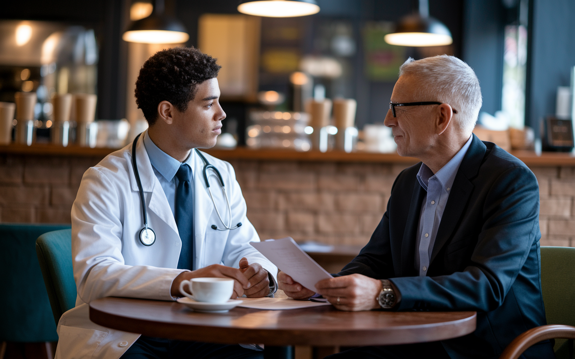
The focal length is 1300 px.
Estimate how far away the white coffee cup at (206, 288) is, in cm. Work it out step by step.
Edges: (179, 289), (232, 291)
Real size ≈ 11.2 cm
Size in pixels = √((232 - 179)² + (291 - 289)²) = 53 px
Depth = focal length · real size / size in pixels = 1300 · 11.2 / 53 = 274.7 cm
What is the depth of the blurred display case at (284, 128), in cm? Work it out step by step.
Edges: (247, 127), (311, 132)
Real size ≈ 23.9 cm
Size in pixels = √((311 - 247)² + (132 - 127)²) = 64 px
Depth = focal length · real size / size in pixels = 1300 · 23.9 / 64 = 485.5 cm
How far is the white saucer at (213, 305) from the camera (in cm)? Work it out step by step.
Edges: (176, 300), (240, 304)
Real size ≈ 13.2 cm
Size in pixels = √((240 - 176)² + (304 - 300)²) = 64 px
Depth = focal length · real size / size in pixels = 1300 · 13.2 / 64 = 268.1 cm
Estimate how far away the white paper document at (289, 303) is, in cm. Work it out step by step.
Edges: (239, 304), (329, 304)
Real size ≈ 19.7 cm
Size in pixels = 329 - 239 = 90 px
Depth = focal length · real size / size in pixels = 1300 · 19.7 / 90 = 284.6 cm
